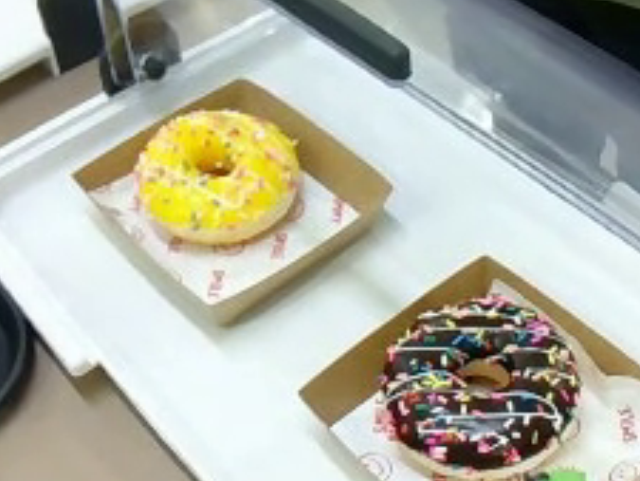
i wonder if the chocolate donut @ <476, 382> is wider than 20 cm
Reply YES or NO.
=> NO
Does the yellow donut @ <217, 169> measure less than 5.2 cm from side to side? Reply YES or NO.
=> NO
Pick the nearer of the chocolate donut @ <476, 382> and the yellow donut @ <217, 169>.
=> The nearer one is the chocolate donut.
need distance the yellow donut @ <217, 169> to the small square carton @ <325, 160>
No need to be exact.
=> Roughly 6 cm.
